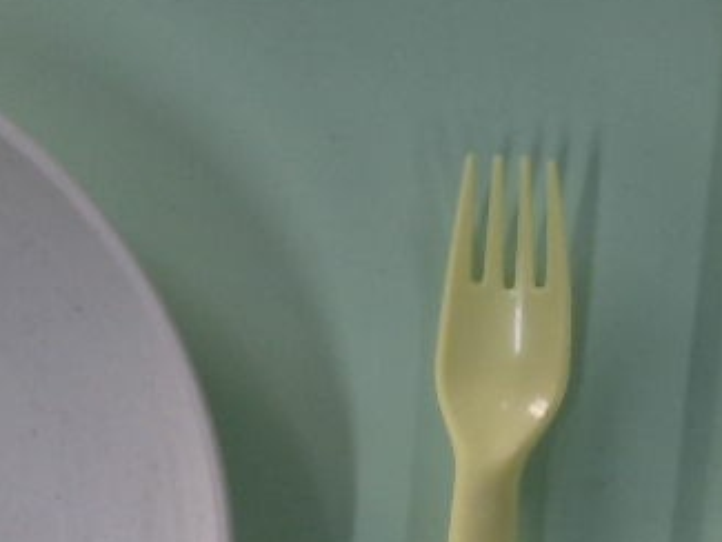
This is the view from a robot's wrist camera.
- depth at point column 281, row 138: 0.206 m
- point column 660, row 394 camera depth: 0.190 m
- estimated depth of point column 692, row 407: 0.188 m
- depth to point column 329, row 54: 0.204 m
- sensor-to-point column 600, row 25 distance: 0.194 m
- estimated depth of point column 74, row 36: 0.214 m
